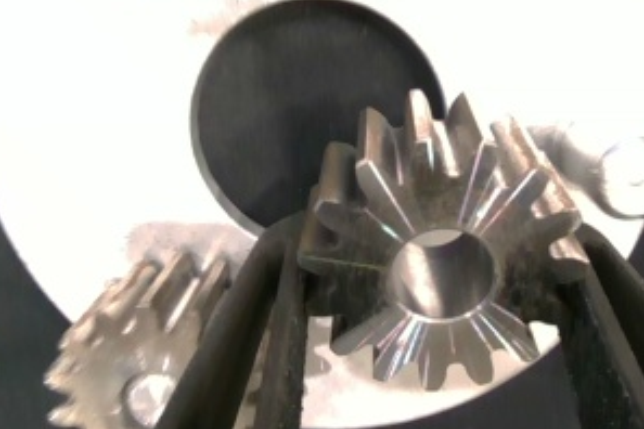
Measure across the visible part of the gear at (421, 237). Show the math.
True span ~ 3.6 cm
Edge pixels: (318, 187), (530, 290)
Apparent span = sqrt((530 - 318)**2 + (290 - 187)**2) = 236 px
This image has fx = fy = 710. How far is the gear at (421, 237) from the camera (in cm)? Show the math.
Depth = focal length * true span / apparent span = 710 * 3.6 / 236 = 10.8 cm
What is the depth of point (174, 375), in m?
0.126
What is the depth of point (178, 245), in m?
0.144
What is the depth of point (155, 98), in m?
0.132
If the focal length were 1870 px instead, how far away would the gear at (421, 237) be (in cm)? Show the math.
Depth = focal length * true span / apparent span = 1870 * 3.6 / 236 = 28.5 cm
